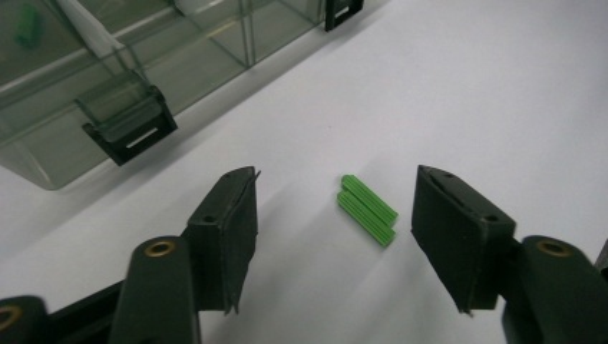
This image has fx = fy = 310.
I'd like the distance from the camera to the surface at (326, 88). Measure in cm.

Approximately 15.0cm

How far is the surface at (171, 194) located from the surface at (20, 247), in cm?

Approximately 5.2cm

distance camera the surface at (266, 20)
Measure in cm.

Approximately 13.2cm

